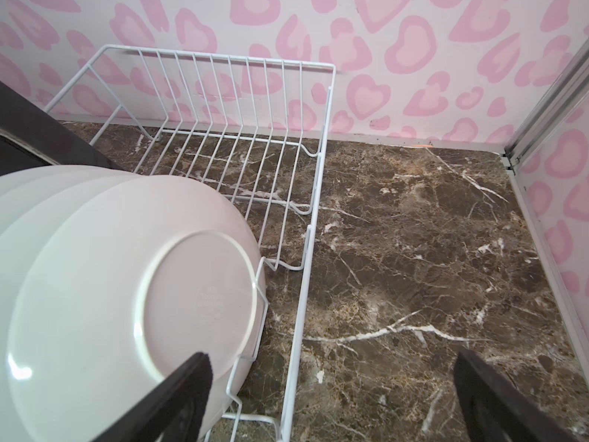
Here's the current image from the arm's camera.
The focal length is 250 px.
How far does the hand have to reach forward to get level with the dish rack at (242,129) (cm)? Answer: The dish rack at (242,129) is 41.1 cm ahead.
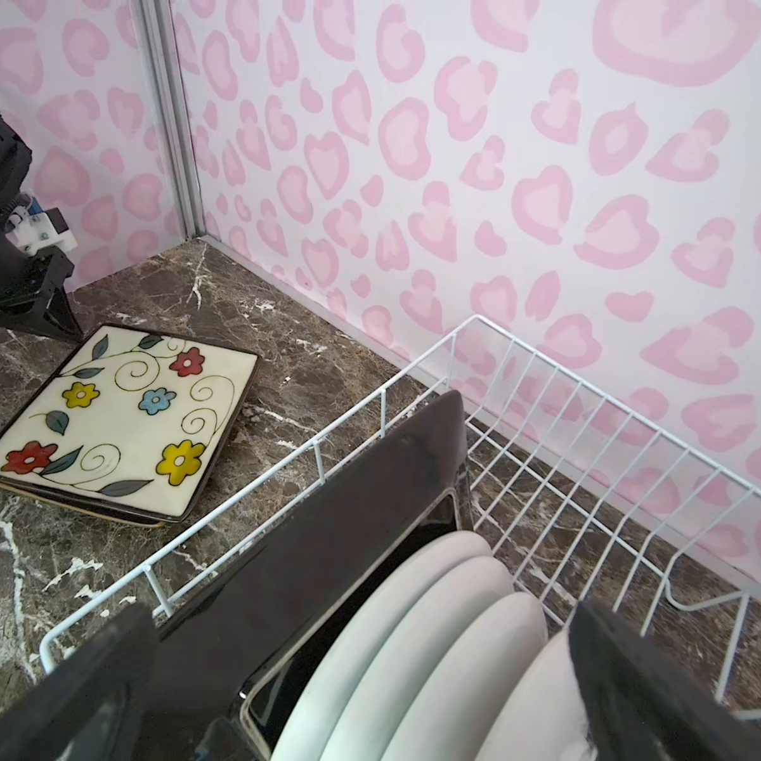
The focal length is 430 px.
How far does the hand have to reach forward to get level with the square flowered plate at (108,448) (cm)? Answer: The square flowered plate at (108,448) is 28.3 cm ahead.
